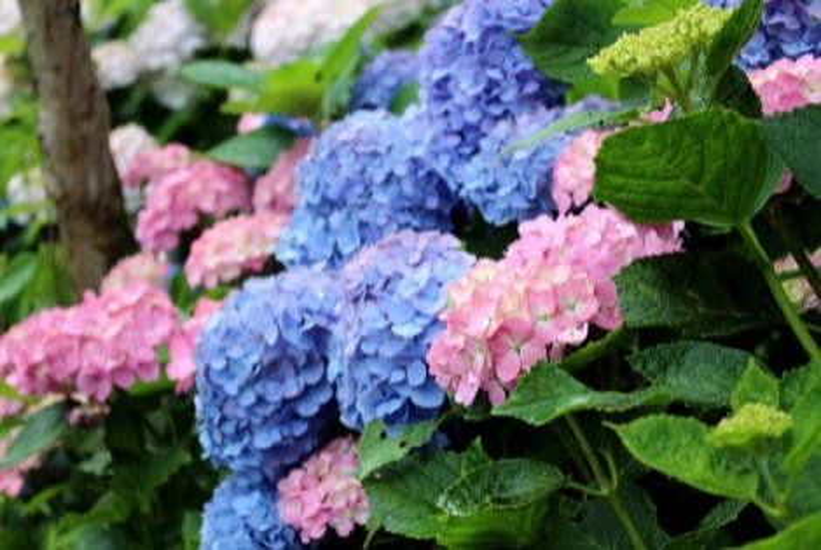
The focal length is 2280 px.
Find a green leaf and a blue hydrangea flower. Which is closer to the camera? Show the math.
Green leaf: pixel (685, 170), depth ≈ 149.9 cm
Blue hydrangea flower: pixel (266, 372), depth ≈ 198.4 cm
Comparison: 149.9 < 198.4
Closer to the camera: green leaf
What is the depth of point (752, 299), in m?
1.646
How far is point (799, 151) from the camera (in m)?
1.514
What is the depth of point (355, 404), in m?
1.894
